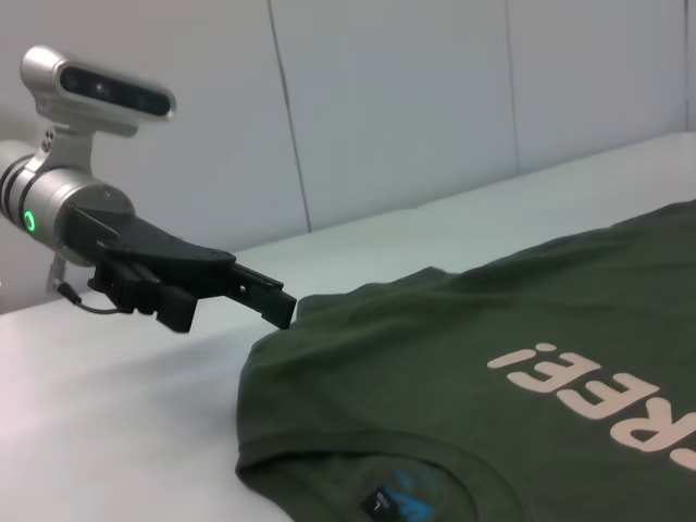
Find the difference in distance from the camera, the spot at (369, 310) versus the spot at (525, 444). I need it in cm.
Approximately 20.7 cm.
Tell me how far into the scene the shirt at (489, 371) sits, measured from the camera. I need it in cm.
I'd estimate 43.1 cm.
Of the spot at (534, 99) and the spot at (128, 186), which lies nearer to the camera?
Should be the spot at (128, 186).
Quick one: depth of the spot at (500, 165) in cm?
It's 107.7 cm away.
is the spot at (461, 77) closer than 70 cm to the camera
No.
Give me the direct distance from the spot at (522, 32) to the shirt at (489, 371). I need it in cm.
About 76.8 cm, straight-line.
